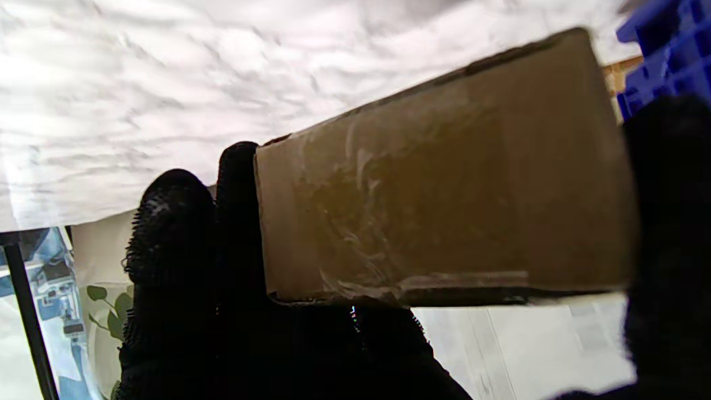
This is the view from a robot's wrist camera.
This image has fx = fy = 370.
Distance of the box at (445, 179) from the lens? 69 mm
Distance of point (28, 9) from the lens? 117 mm
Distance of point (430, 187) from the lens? 70 mm
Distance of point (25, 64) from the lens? 145 mm
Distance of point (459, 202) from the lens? 68 mm
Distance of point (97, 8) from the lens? 126 mm
